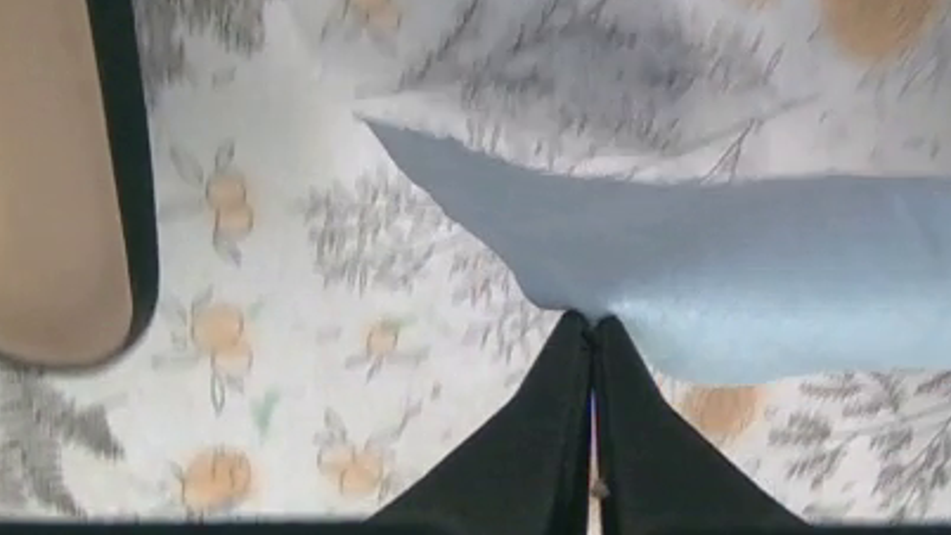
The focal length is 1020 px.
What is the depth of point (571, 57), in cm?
27.7
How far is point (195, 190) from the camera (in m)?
0.249
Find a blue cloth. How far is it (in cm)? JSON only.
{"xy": [770, 278], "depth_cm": 17.0}
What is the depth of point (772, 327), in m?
0.173
